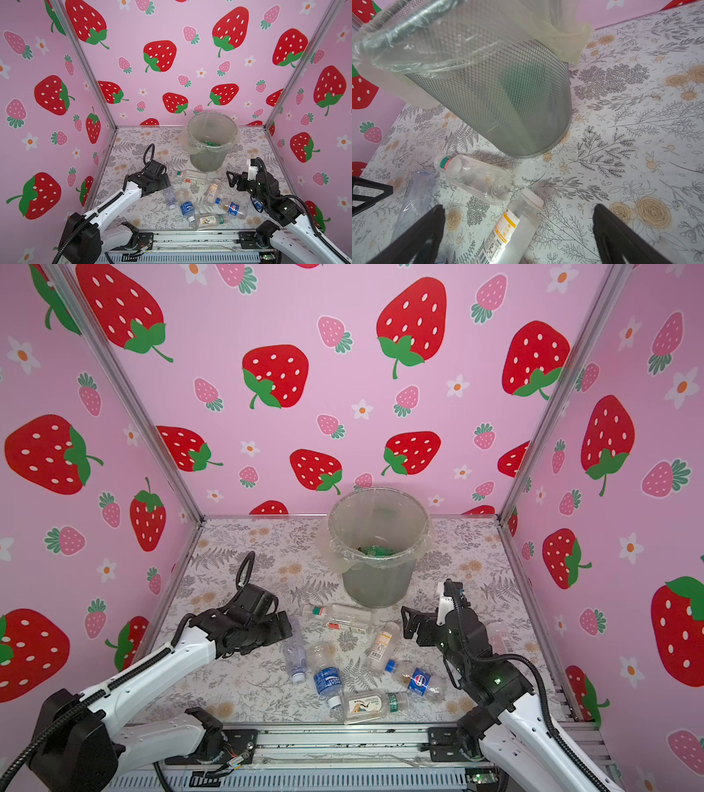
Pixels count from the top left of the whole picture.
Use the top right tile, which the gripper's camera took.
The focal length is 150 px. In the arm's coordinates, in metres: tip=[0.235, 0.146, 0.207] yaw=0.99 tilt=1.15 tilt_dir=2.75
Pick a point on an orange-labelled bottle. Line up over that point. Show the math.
Orange-labelled bottle: at (510, 229)
Going straight down, the gripper lands at: (567, 238)
Gap right in the picture: about -0.073 m
Gap up in the picture: about 0.008 m
Picture right, in the arm's axes = (cos(yaw), sin(yaw)) = (cos(0.99), sin(0.99)) = (0.549, 0.836)
Picture up, in the arm's axes = (-sin(yaw), cos(yaw)) = (-0.836, 0.549)
Move = gap right * picture right + gap up * picture up = -0.073 * (0.549, 0.836) + 0.008 * (-0.836, 0.549) = (-0.047, -0.057) m
Goal = tip + move = (0.235, 0.146) + (-0.047, -0.057) = (0.188, 0.089) m
Distance to move = sqrt((-0.047)^2 + (-0.057)^2) = 0.074 m
Already lined up (within 0.02 m)? 0.074 >= 0.02, so no
